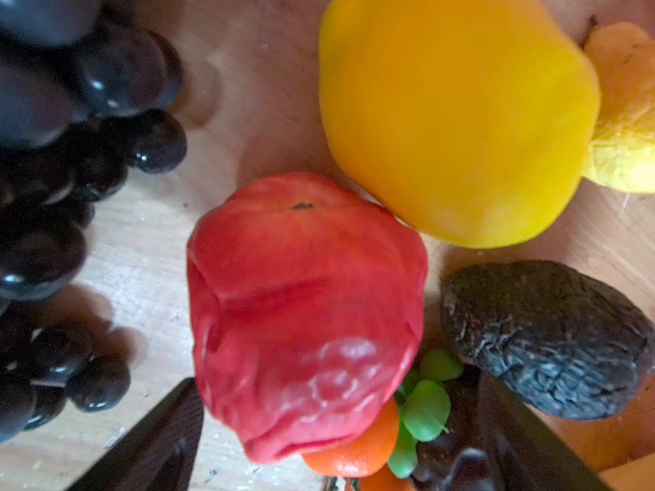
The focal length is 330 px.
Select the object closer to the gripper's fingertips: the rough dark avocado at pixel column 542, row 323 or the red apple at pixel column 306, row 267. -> The red apple
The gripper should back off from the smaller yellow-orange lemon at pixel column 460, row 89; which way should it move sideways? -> Left
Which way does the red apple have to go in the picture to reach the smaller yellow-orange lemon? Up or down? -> Up
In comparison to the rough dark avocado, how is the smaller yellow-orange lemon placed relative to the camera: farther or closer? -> Closer
